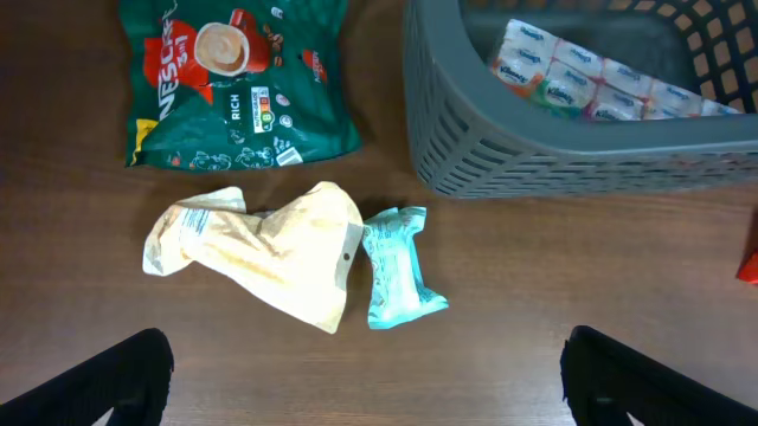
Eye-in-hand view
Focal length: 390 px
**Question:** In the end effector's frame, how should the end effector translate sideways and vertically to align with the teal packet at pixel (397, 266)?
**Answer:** Right by 1.6 centimetres and down by 14.0 centimetres.

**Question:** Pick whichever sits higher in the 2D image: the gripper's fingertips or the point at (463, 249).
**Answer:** The point at (463, 249).

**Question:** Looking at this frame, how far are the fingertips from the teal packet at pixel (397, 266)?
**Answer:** 28.3 centimetres.

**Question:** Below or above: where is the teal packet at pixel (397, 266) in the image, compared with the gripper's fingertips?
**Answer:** Above.

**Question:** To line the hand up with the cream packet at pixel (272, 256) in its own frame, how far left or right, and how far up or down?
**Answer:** Left by 10.7 centimetres and down by 13.3 centimetres.

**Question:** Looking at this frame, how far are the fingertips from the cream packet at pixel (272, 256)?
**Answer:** 30.5 centimetres.

